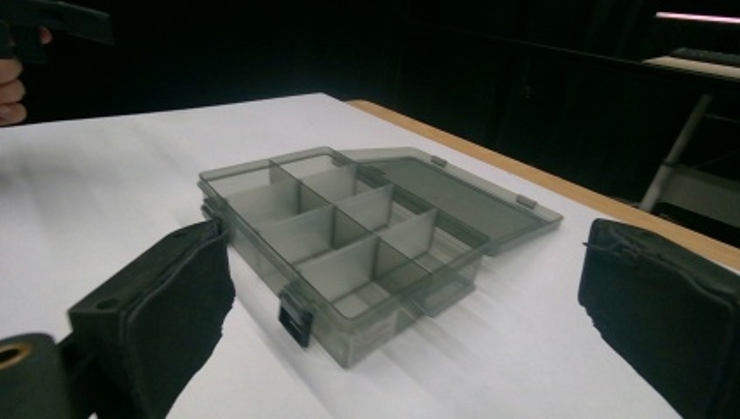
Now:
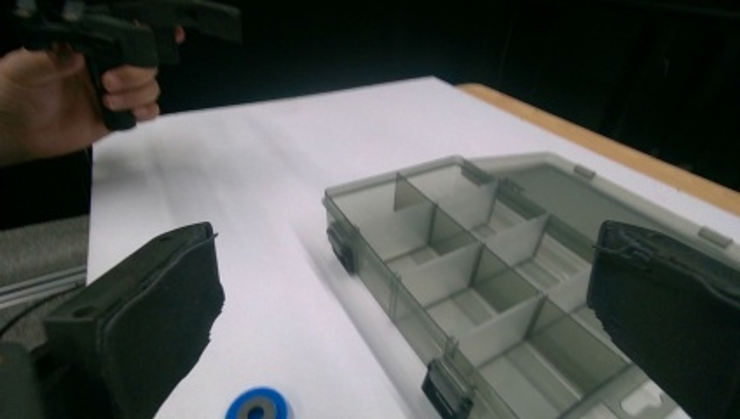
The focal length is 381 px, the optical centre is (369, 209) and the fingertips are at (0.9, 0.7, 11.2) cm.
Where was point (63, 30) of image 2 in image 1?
out of view
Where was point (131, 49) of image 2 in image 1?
out of view
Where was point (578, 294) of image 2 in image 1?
[414, 242]
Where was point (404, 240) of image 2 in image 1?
[274, 213]
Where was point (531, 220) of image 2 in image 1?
[377, 189]
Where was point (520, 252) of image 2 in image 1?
[376, 218]
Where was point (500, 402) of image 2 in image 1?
[331, 308]
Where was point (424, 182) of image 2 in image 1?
[296, 168]
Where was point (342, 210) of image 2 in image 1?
[216, 189]
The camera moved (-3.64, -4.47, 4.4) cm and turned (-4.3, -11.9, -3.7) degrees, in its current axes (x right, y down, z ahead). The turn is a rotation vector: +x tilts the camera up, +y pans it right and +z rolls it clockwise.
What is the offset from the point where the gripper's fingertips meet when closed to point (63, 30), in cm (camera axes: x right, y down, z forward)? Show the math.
Match in image 1: out of view, so can't triangulate
Estimated depth ≈ 22.6 cm
Right of the camera ≈ -18.3 cm
Down from the camera ≈ -10.7 cm
From the fingertips = (right, down, depth) - fingertips = (-18.3, -10.7, 22.6) - (0.9, 0.7, 11.2) = (-19.2, -11.4, 11.4) cm
Between the fingers? no
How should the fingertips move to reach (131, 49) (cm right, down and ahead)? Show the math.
Match in image 1: out of view, so can't triangulate
Estimated depth ≈ 22.7 cm
Right of the camera = (x - centre x) × depth / focal length = (131 - 369) × 22.7 / 381 = -14.2 cm
Down from the camera = (y - centre y) × depth / focal length = (49 - 209) × 22.7 / 381 = -9.5 cm
From the fingertips = (right, down, depth) - fingertips = (-14.2, -9.5, 22.7) - (0.9, 0.7, 11.2) = (-15.1, -10.2, 11.5) cm
Between the fingers? no
